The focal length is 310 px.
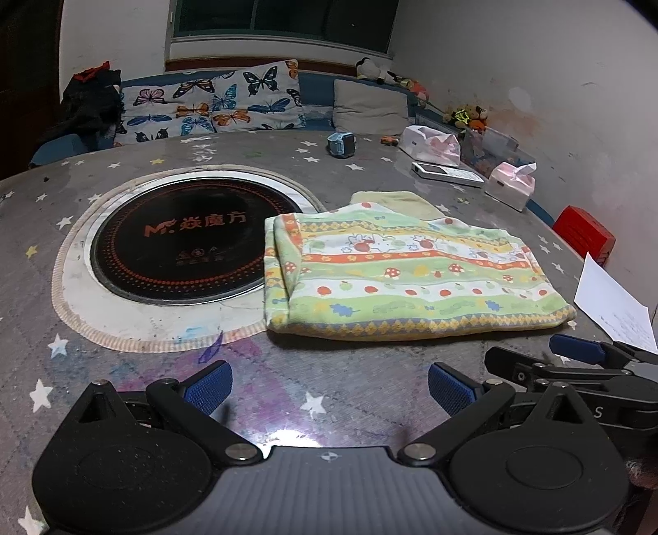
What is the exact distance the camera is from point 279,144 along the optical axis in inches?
19.82

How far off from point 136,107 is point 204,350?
184.9 centimetres

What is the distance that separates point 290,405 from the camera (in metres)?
0.174

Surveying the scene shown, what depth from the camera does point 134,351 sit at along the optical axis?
17.6cm

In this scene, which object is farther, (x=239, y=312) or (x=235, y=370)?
(x=239, y=312)

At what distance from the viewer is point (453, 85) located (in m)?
1.879

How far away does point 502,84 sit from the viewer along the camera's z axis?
4.910 ft

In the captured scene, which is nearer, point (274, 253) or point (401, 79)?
point (274, 253)

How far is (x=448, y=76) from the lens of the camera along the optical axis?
188.6 centimetres

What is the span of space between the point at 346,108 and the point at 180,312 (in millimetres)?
2065

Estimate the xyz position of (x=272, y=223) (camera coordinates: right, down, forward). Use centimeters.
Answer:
(-6.0, -6.7, 30.2)

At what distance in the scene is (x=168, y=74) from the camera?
134.2 centimetres

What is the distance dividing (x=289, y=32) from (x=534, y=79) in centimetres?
205.2

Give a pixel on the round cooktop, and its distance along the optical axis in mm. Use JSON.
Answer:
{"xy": [177, 243], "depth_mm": 271}

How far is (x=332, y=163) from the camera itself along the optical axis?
0.468 metres

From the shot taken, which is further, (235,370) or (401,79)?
(401,79)

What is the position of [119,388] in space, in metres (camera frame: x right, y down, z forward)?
(-0.134, 0.063, 0.153)

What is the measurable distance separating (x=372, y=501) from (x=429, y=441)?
0.025m
